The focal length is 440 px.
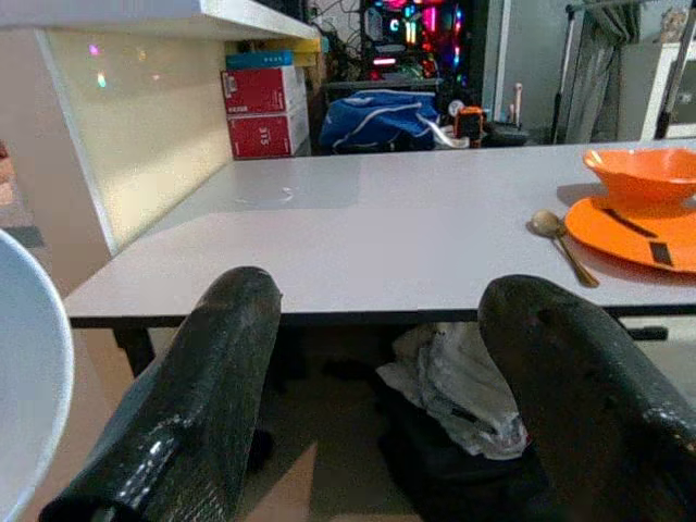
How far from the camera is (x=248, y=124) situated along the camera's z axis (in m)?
1.057

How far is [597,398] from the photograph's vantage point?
6.3 cm

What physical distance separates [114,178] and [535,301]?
0.640 meters

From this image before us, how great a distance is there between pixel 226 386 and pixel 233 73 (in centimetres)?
107.1

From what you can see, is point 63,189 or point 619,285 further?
point 63,189

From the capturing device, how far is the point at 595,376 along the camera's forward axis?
0.065 metres

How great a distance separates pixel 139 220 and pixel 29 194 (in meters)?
0.146

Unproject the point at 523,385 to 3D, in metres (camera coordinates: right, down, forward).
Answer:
(0.034, 0.026, 0.086)

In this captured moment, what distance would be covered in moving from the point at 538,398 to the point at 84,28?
0.645m

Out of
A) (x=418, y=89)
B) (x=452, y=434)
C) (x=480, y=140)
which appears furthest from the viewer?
(x=418, y=89)

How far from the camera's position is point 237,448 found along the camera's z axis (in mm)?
72

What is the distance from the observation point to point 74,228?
0.557m

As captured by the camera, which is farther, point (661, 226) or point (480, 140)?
point (480, 140)

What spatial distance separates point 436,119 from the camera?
1.147 metres

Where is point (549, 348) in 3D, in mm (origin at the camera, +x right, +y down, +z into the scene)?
(34, 16, 75)

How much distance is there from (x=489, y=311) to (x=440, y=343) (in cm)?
87.8

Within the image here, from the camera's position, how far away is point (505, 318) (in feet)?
0.305

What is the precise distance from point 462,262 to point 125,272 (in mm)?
389

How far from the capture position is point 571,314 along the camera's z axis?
76 millimetres

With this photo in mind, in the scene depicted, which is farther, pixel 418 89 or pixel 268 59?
pixel 418 89

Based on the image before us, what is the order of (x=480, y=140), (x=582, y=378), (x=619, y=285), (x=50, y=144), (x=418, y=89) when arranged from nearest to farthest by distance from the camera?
(x=582, y=378) < (x=619, y=285) < (x=50, y=144) < (x=480, y=140) < (x=418, y=89)

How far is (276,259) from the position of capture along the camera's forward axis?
0.525 m

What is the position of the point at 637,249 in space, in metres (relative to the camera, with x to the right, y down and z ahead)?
(0.314, -0.005, 0.477)
